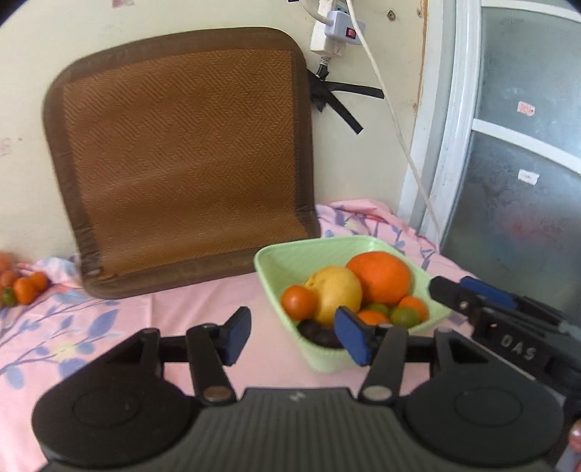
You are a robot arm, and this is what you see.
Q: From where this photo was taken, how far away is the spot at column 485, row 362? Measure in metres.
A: 0.066
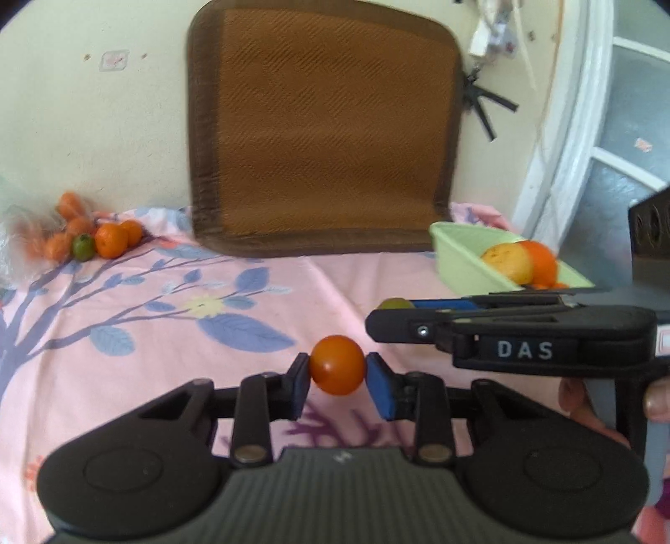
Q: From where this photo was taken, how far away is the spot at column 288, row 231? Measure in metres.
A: 0.352
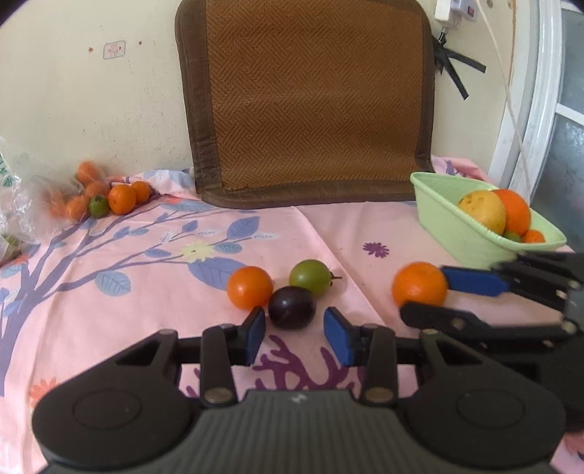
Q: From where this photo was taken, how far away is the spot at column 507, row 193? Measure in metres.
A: 0.253
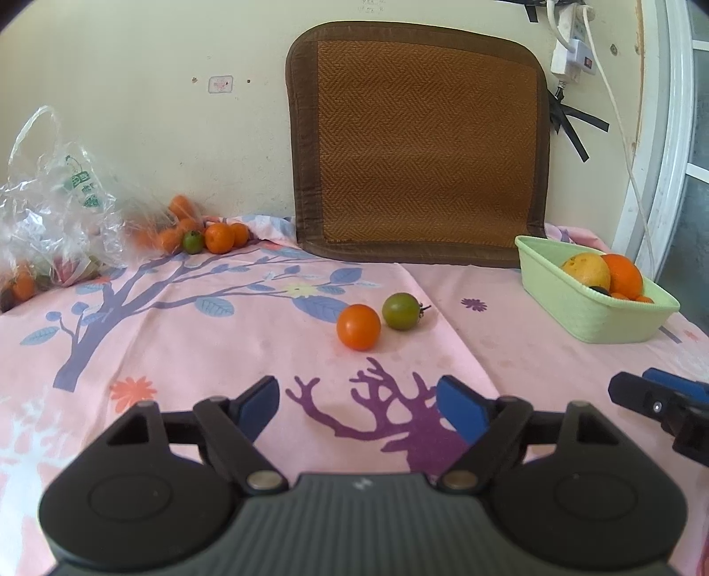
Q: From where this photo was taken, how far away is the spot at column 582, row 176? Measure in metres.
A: 0.469
